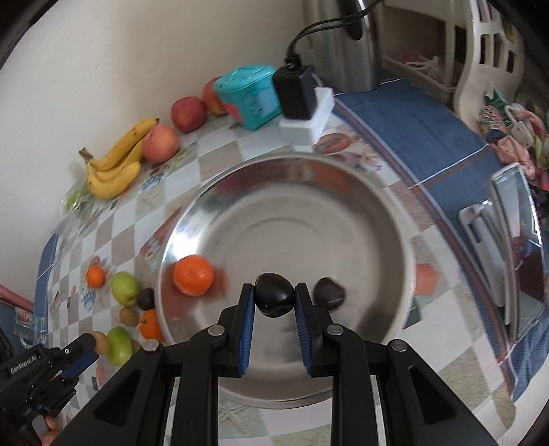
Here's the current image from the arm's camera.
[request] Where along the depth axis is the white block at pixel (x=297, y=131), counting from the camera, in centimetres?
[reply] about 25.4 cm
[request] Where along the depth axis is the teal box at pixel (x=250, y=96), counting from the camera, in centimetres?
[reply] about 26.1 cm
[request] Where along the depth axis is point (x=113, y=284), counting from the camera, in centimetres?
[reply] about 20.0 cm
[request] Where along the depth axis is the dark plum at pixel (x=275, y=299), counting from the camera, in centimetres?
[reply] about 10.8 cm
